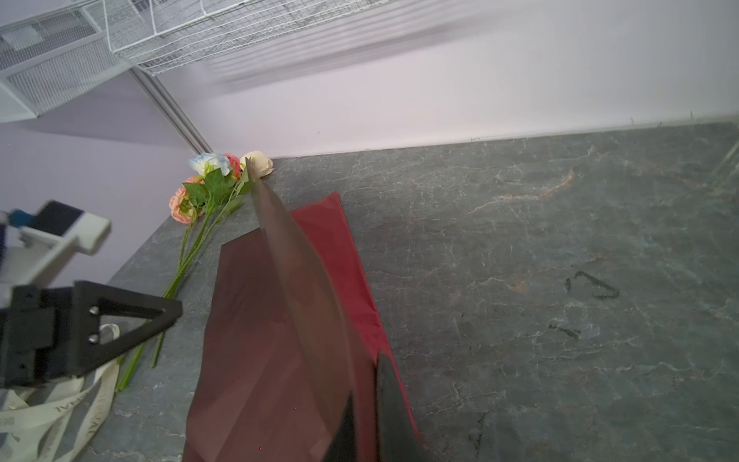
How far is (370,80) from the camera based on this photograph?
52.5 centimetres

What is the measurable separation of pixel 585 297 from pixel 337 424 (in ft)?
0.992

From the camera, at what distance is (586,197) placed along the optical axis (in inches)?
14.67

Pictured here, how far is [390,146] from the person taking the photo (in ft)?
1.996

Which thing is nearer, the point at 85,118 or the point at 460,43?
the point at 460,43

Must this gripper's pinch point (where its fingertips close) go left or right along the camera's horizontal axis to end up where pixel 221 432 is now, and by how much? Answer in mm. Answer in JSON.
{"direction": "left", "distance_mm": 175}

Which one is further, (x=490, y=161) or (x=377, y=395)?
(x=490, y=161)

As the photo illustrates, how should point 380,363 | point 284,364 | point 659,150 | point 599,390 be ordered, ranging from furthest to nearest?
point 659,150
point 284,364
point 599,390
point 380,363

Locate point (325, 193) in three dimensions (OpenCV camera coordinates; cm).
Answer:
(-10.0, -5.9, 54.7)

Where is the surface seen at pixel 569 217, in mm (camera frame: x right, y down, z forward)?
(273, -7, 360)

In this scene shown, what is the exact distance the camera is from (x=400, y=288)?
356 mm

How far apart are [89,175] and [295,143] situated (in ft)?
1.445

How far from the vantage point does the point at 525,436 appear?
0.762 feet

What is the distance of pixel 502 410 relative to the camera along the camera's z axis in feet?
0.813

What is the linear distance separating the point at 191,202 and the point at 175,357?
0.346m

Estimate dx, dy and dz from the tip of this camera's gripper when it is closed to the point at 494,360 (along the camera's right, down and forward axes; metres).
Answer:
(0.130, 0.086, 0.182)

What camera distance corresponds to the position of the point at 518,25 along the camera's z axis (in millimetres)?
407

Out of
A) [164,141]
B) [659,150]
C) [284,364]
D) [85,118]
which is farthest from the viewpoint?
[164,141]

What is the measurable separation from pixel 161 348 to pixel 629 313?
61.9 centimetres

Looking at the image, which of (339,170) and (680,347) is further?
(339,170)

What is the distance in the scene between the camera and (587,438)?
22.1 cm

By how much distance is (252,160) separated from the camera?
63.3 centimetres

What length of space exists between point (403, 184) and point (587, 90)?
339 millimetres

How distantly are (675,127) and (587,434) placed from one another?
46.5 centimetres

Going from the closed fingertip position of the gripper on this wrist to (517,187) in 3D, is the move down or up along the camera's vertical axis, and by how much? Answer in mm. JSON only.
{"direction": "up", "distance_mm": 104}

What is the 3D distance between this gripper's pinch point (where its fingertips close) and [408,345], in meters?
0.233

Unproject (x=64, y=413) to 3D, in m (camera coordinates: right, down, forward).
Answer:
(-0.437, 0.253, 0.368)
